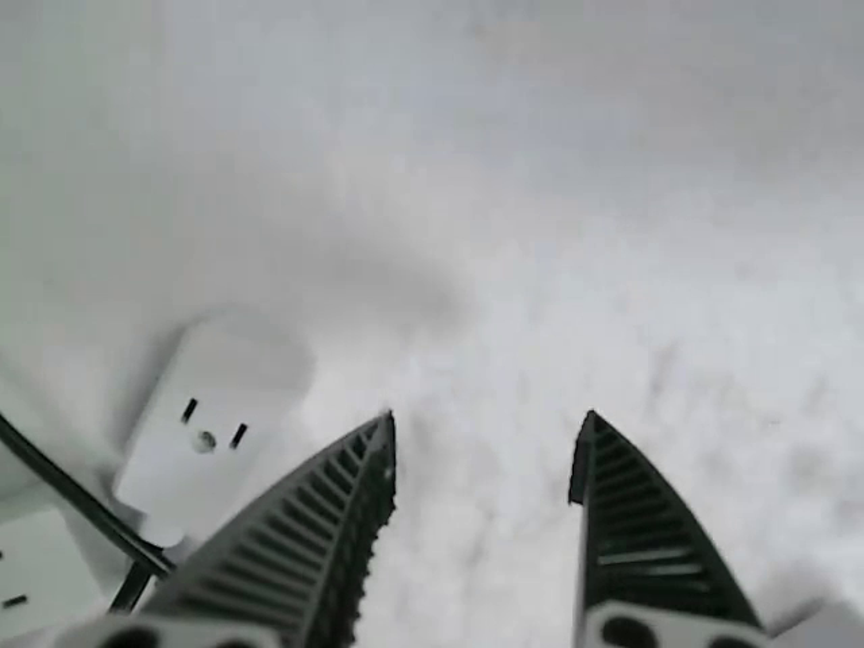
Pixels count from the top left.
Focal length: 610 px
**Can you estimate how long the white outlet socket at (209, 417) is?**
57 mm.

